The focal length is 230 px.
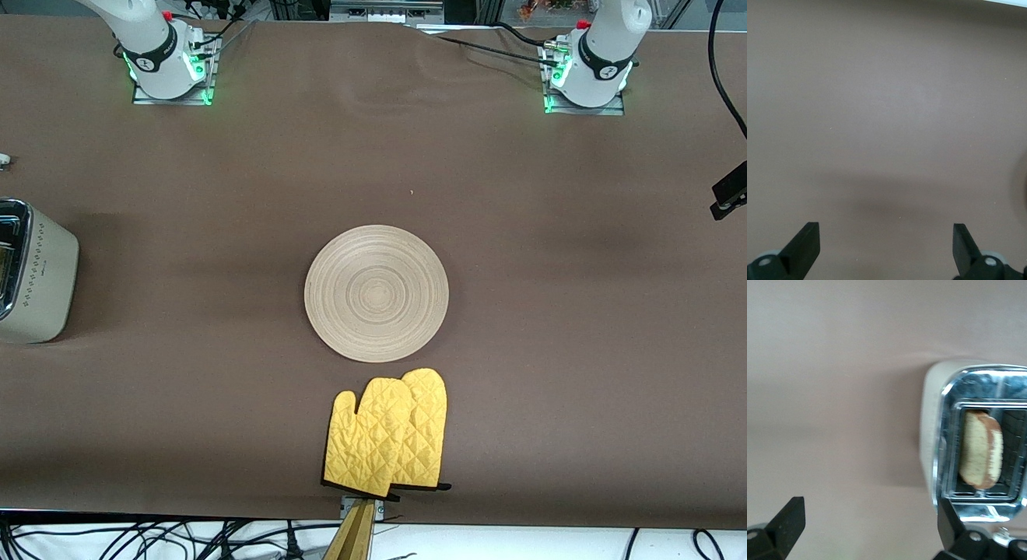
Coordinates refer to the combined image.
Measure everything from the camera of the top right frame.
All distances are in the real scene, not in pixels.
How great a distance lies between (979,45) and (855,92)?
0.340 m

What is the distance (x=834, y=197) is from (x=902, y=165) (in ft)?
0.650

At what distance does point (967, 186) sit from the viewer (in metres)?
0.582

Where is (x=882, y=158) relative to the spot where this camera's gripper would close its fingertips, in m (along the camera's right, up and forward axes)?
(-0.011, 0.018, 0.422)

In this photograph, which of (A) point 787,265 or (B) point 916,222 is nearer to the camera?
(A) point 787,265

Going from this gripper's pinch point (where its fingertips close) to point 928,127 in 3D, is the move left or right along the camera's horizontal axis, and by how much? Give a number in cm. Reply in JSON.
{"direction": "right", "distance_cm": 10.8}

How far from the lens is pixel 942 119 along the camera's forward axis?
579 millimetres

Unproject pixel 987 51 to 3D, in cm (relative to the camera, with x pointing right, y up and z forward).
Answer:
(25.7, 22.7, 56.4)

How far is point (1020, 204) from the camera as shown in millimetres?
577

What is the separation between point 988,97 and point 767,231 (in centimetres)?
68.8

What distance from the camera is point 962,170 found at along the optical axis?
581 millimetres

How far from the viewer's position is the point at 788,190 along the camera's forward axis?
61.5 cm

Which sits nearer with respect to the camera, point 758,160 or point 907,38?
point 907,38

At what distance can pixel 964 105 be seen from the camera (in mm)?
574

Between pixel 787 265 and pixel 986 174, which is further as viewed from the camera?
pixel 986 174

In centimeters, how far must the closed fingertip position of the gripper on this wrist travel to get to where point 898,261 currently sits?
51.2

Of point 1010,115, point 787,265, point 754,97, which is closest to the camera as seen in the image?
point 787,265

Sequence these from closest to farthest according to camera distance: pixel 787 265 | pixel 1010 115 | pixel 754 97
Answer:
pixel 787 265 → pixel 1010 115 → pixel 754 97

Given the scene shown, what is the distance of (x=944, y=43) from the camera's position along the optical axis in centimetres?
57.1

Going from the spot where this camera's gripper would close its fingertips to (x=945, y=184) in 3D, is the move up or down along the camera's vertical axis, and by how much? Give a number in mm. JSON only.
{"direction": "down", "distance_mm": 52}

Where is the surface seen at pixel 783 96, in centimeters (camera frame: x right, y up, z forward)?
(-26.9, 11.2, 60.6)

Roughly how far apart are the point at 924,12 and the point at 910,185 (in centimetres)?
44.7

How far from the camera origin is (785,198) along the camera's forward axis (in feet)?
2.021

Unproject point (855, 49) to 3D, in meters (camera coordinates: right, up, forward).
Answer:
(-0.079, 0.233, 0.587)

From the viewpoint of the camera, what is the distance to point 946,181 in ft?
1.917

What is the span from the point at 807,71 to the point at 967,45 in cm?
41.7

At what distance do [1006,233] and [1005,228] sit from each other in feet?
0.048
